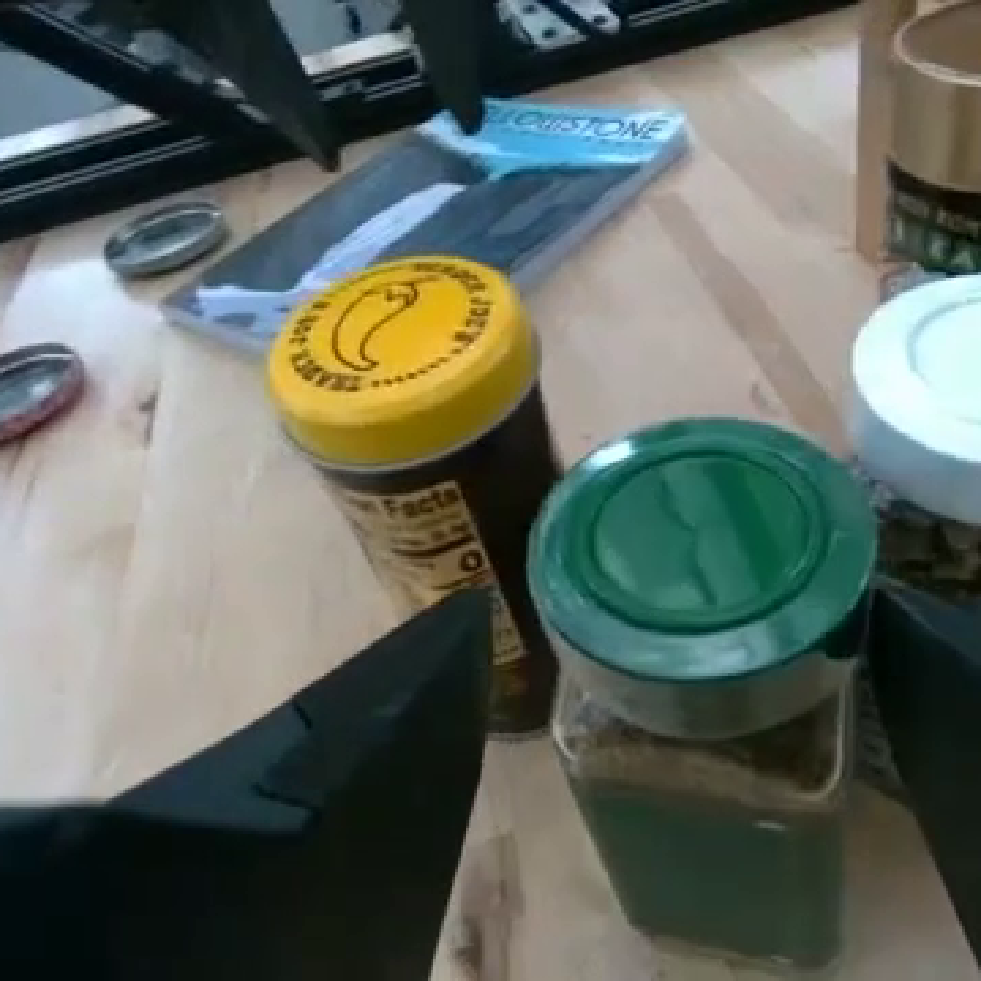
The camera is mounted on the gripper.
Should you shift left or right to be lined up with the yellow-lidded jar at 404,363? left
What move in the plane at right angles to the fingers makes the tool tip face the small jar at 701,546 head-on (cm)? Use signs: + is right and up. [0.1, 1.0]
Along the approach vector, what's the offset from the TCP to the small jar at 701,546 (cm)? 0.5
Please estimate how far the yellow-lidded jar at 404,363 lies ahead of the gripper tips along its pointing axis. Use cm. 5.2
